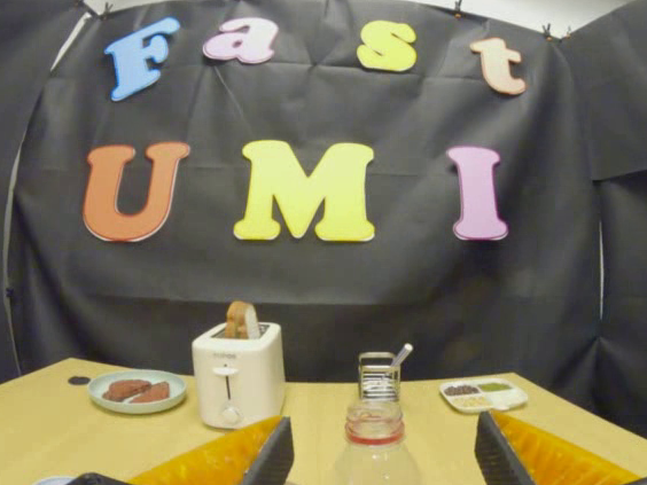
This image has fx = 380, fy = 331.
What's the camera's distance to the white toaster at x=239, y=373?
Maybe 0.513 metres.
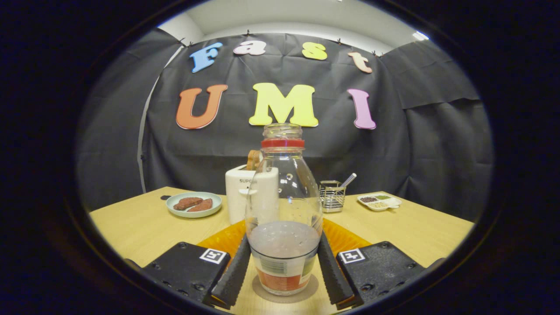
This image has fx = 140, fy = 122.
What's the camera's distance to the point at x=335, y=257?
Maybe 0.068 metres.
